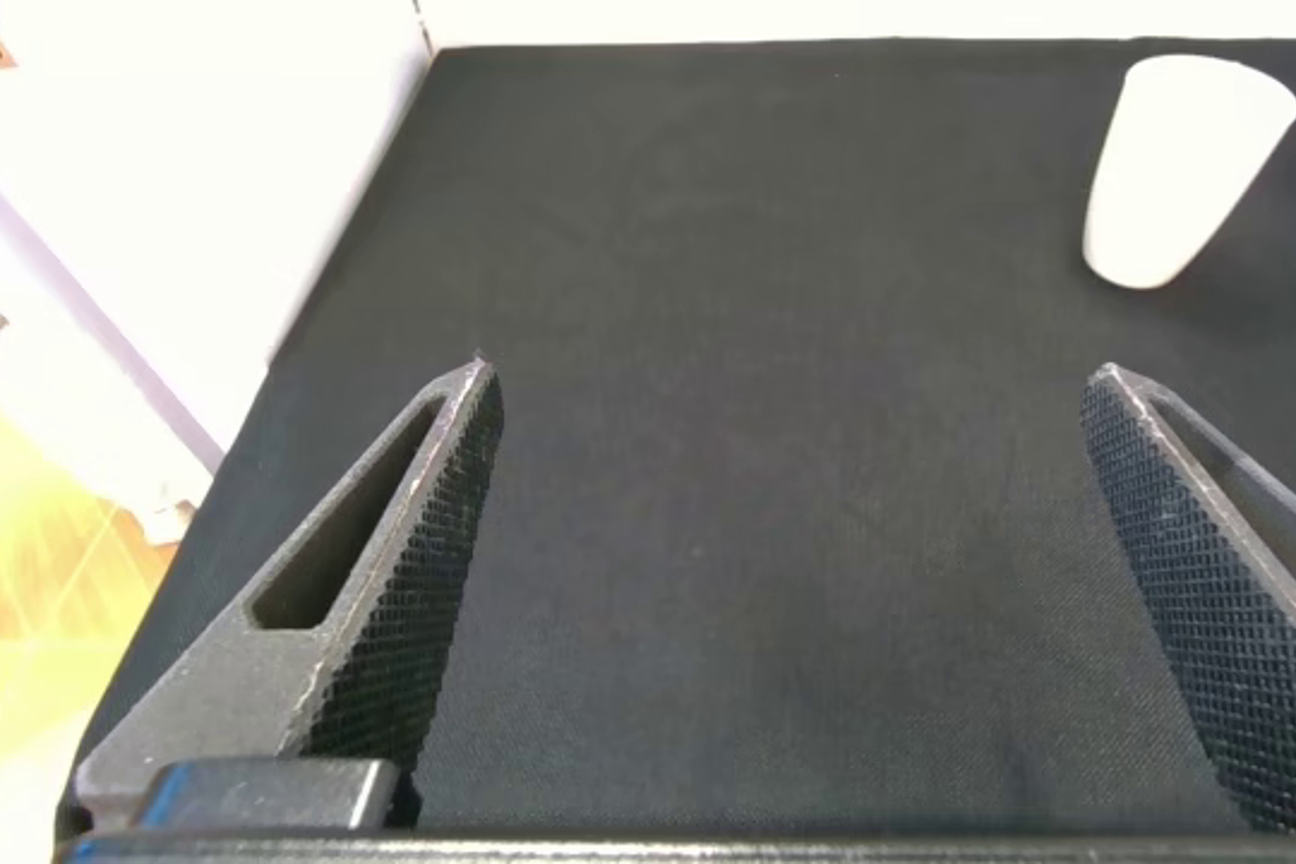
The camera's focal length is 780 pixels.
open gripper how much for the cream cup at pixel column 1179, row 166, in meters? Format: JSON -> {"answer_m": 0.073}
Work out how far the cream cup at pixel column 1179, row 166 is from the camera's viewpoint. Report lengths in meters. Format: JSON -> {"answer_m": 0.376}
